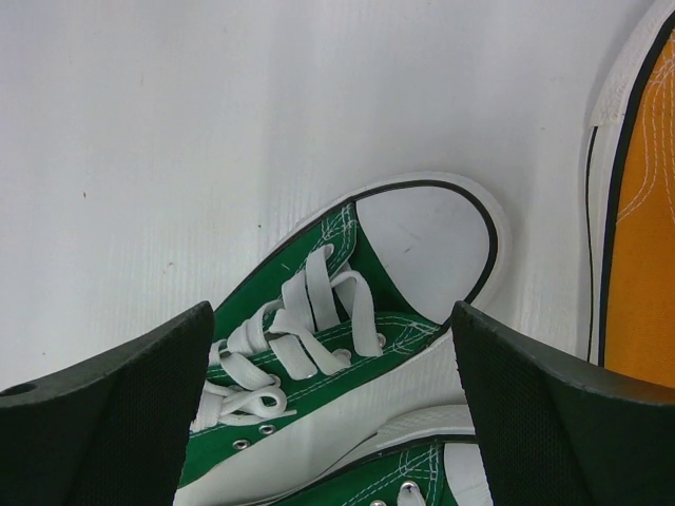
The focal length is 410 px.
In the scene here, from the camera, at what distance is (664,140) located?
0.535ft

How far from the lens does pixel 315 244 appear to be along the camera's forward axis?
20.6cm

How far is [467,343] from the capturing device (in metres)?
0.129

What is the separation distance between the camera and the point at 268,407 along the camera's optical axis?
7.04 inches

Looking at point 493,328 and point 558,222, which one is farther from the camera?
point 558,222

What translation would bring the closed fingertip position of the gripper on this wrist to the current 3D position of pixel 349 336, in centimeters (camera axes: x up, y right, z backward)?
(-1.6, 0.8, -3.4)

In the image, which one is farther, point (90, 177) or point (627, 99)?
point (90, 177)

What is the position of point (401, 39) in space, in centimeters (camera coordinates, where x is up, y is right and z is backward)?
(11.7, 3.6, -22.3)

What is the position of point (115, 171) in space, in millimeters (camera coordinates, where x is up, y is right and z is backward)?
(56, -148, -275)

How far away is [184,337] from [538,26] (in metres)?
0.219

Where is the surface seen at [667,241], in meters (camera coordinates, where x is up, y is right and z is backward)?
(0.005, 0.130, -0.160)

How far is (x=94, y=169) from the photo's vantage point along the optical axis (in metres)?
0.280

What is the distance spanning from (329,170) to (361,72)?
57mm

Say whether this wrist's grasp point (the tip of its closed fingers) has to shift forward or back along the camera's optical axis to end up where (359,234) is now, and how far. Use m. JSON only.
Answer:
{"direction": "forward", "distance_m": 0.044}

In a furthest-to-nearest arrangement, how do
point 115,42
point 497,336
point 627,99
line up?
point 115,42 → point 627,99 → point 497,336

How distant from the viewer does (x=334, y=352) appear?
0.600ft

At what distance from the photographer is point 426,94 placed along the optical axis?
22.1cm

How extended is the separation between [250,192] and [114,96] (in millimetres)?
121

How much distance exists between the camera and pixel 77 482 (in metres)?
0.071

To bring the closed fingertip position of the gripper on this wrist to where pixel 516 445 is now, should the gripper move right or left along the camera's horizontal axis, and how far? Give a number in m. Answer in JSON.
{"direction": "right", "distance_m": 0.044}

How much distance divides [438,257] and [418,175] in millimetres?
60

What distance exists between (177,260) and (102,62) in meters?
0.145

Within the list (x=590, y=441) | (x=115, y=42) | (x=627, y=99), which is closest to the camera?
(x=590, y=441)

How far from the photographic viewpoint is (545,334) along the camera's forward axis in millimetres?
209

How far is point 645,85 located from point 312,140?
158mm

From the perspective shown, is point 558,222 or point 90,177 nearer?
point 558,222

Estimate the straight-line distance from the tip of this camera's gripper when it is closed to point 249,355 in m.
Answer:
0.056
